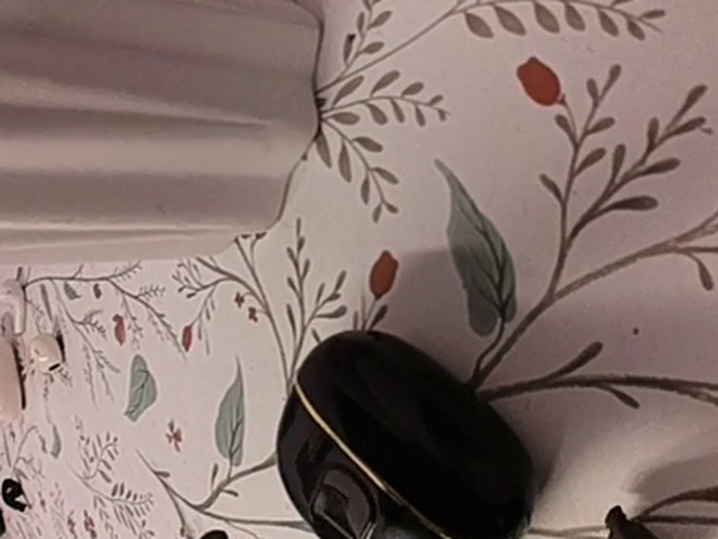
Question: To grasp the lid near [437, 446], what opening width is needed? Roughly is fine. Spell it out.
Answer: Two centimetres

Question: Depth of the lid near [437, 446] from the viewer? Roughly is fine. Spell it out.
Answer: Ten centimetres

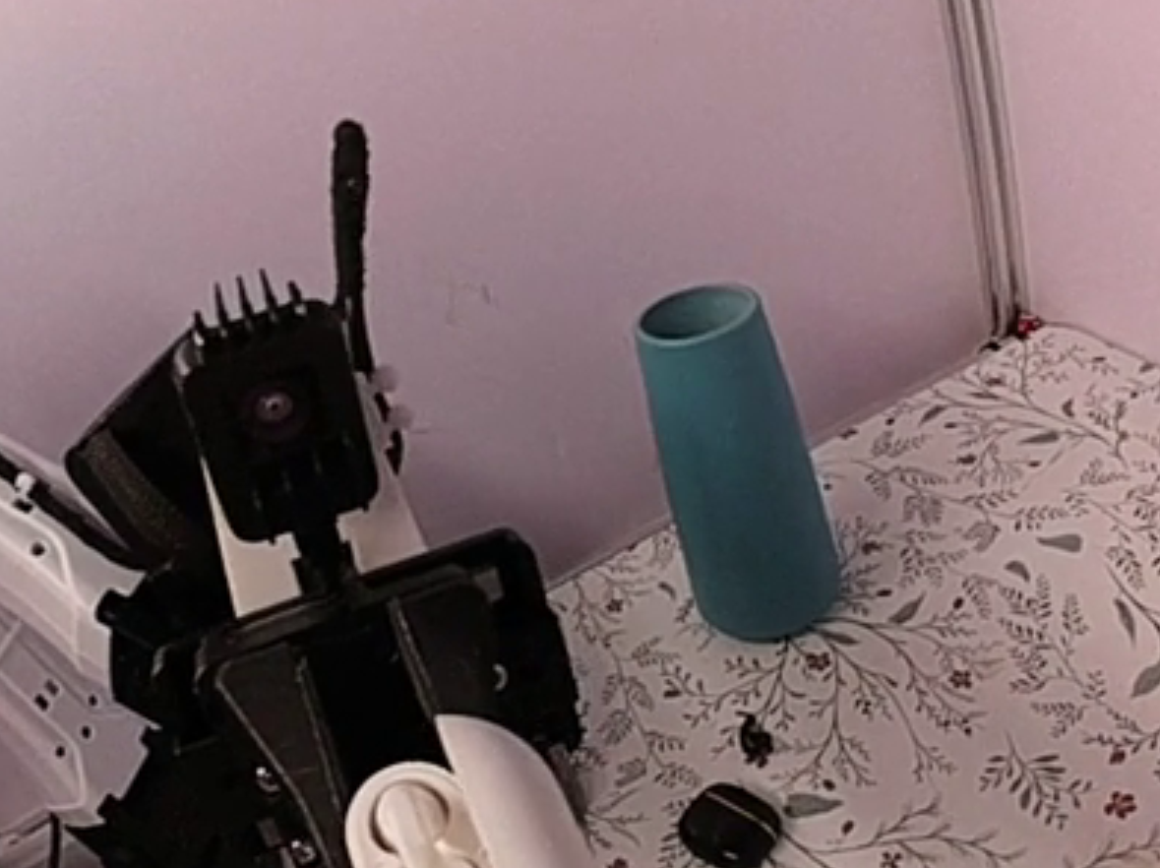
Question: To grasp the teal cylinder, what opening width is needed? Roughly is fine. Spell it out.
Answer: Nine centimetres

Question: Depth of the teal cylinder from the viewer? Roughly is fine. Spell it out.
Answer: Fifty-five centimetres

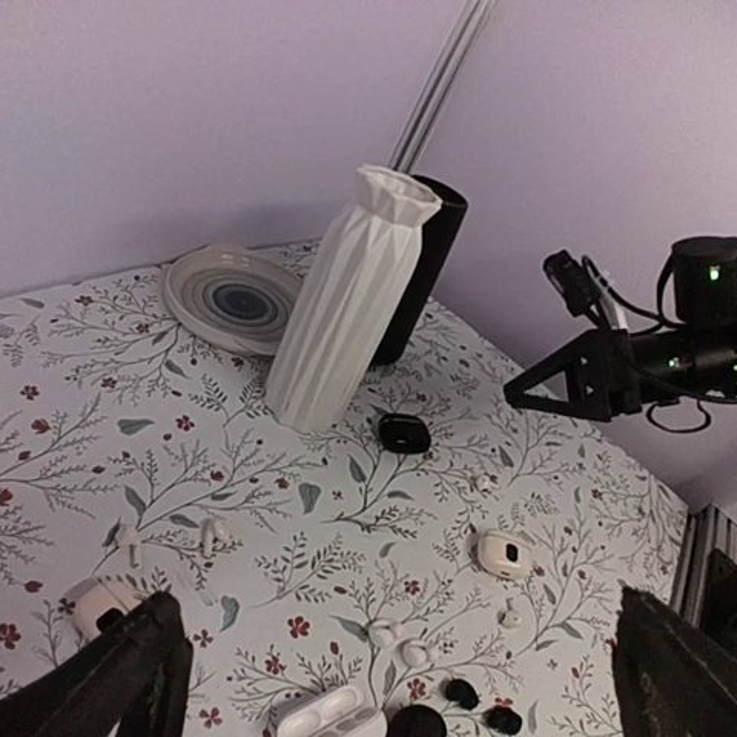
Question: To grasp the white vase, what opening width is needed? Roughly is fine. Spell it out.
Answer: Seven centimetres

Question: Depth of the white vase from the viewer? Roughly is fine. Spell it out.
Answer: Thirty-eight centimetres

